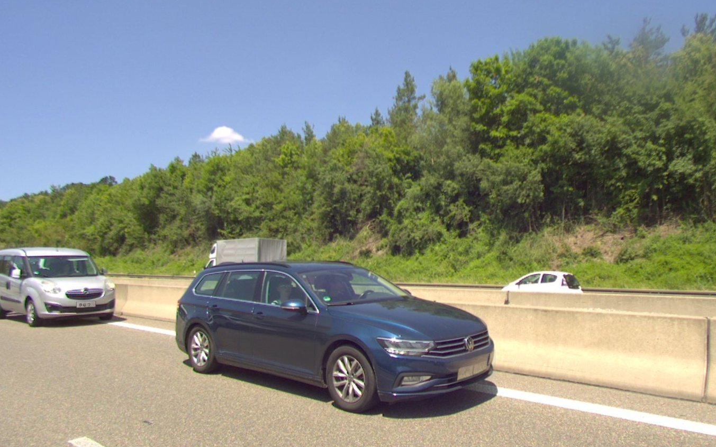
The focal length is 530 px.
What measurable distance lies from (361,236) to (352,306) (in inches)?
1639

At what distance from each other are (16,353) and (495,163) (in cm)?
3758

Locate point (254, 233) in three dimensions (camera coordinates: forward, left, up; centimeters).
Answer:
(5937, 1140, -108)

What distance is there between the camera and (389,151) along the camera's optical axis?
4730 cm

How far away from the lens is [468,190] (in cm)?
4152

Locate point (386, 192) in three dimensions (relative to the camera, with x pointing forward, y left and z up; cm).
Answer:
(4787, -256, 275)

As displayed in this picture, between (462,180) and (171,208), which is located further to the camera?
(171,208)

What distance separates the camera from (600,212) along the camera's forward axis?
3645cm

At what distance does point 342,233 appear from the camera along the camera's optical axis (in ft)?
173

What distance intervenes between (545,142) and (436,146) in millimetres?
10631

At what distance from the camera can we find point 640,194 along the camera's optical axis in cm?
3208

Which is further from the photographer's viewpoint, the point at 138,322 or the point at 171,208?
the point at 171,208

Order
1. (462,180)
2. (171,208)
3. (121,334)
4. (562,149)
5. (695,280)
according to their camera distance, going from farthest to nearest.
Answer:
(171,208) > (462,180) > (562,149) > (695,280) > (121,334)

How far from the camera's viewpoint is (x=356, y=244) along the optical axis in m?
46.4

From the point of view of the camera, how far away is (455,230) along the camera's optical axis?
42.2 metres

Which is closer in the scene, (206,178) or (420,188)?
(420,188)

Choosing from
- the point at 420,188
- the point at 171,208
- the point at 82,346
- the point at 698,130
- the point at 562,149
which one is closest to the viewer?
the point at 82,346

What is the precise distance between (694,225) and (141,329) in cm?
3130

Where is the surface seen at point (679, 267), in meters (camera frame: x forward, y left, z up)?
(27.53, -17.42, -2.28)

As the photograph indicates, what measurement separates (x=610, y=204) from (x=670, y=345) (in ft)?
109

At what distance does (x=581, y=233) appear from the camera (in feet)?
117

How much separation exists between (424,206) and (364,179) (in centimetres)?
926

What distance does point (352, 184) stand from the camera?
5358 cm
